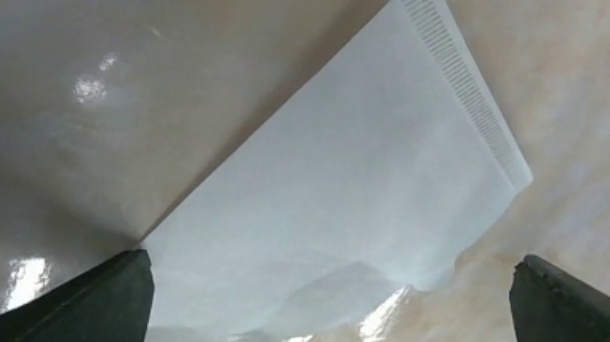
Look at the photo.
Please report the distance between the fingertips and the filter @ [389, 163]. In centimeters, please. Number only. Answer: 4.5
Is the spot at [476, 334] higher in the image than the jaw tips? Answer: no
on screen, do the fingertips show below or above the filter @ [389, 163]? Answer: below
